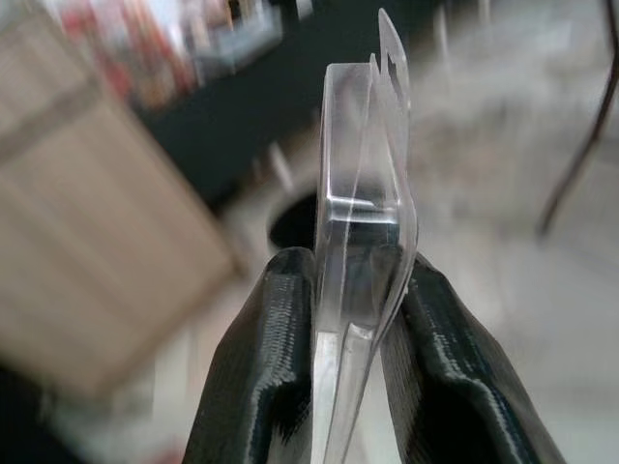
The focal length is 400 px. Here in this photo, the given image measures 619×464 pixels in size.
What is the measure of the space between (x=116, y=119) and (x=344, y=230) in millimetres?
986

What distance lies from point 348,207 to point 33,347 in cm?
112.5

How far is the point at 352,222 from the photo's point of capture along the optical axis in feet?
0.25

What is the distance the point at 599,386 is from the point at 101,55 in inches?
57.18

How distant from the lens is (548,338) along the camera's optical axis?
842 mm

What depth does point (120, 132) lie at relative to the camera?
0.92 metres

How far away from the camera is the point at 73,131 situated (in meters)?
0.87

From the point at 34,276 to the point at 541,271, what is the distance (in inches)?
46.33

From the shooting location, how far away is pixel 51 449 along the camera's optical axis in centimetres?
82.4

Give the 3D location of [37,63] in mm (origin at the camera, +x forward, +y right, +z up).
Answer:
(822, -578, 354)

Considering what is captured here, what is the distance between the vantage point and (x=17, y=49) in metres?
0.81

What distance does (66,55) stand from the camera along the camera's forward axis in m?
0.84

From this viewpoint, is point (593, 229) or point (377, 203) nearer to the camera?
point (377, 203)

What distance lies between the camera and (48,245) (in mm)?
897

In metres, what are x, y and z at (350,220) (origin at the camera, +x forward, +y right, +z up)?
(0.076, 0.007, 0.002)

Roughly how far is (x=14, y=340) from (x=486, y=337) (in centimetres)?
113.0

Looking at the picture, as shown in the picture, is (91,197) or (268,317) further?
(91,197)

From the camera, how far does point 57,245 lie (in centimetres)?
90.7

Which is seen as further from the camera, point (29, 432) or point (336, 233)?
point (29, 432)

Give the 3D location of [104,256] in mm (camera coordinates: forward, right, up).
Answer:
(976, -517, -63)

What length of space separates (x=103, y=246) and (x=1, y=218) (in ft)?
0.68
